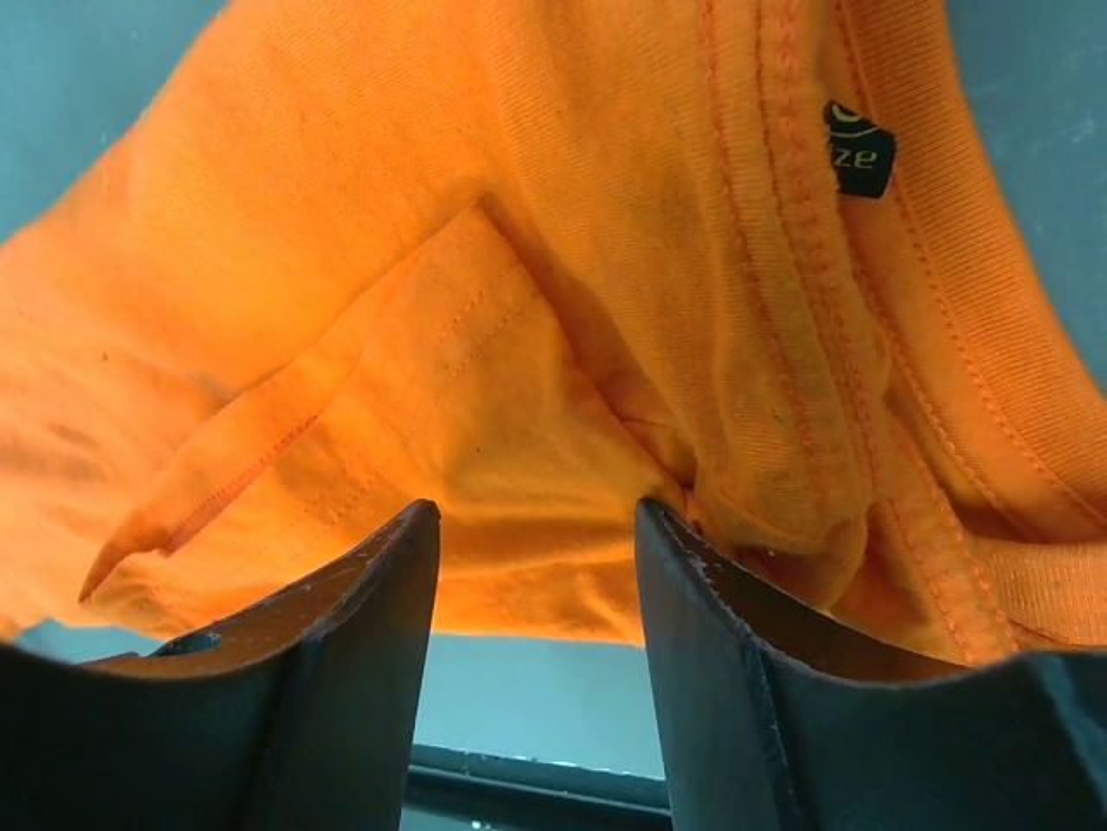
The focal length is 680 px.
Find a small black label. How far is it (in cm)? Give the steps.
Position in the image: (862, 148)
Endpoints: (857, 114), (870, 198)
Size in pixels = √((870 - 857)² + (198 - 114)²) = 85 px
Real size ≈ 1.2 cm
Depth = focal length · real size / size in pixels = 680 · 1.2 / 85 = 9.6 cm
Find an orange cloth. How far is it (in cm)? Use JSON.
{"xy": [524, 264], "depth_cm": 12.4}
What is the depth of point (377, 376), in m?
0.145
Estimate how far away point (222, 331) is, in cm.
16.7
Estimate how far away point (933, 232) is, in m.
0.102
